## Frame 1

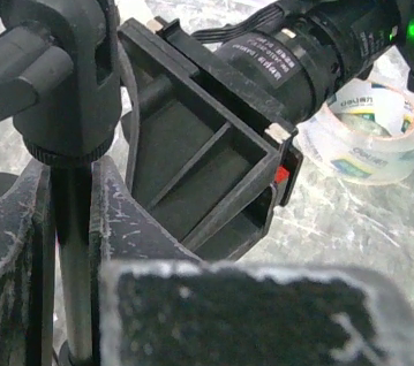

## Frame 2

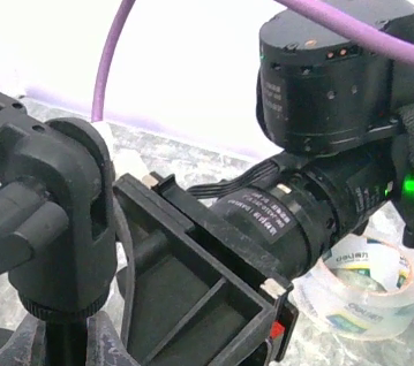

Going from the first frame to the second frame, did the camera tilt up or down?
up

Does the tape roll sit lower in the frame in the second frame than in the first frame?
yes

